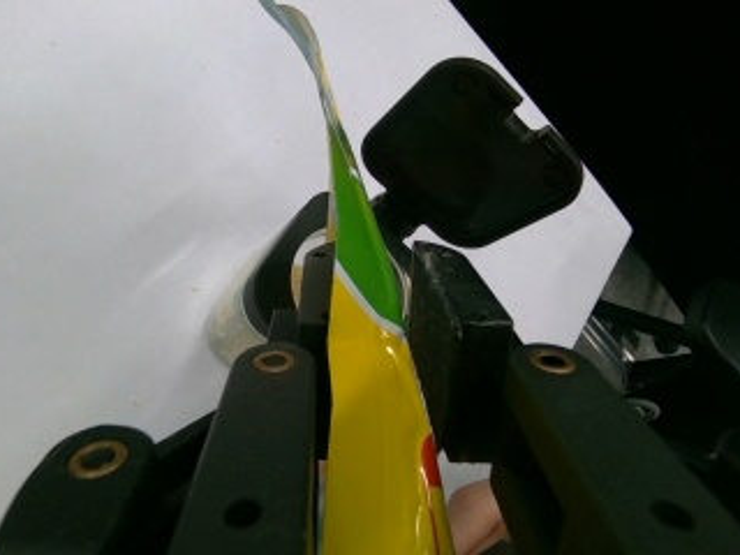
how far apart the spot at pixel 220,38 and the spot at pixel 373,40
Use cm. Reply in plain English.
The straight-line distance between the spot at pixel 220,38 and the spot at pixel 373,40 is 12.3 cm.
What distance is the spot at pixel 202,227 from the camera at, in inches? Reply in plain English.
The spot at pixel 202,227 lies at roughly 10.8 in from the camera.
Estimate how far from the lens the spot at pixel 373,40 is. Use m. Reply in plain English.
The spot at pixel 373,40 sits 0.383 m from the camera.
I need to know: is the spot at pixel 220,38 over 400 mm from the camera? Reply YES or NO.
NO.
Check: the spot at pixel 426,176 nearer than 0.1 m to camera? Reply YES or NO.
NO.
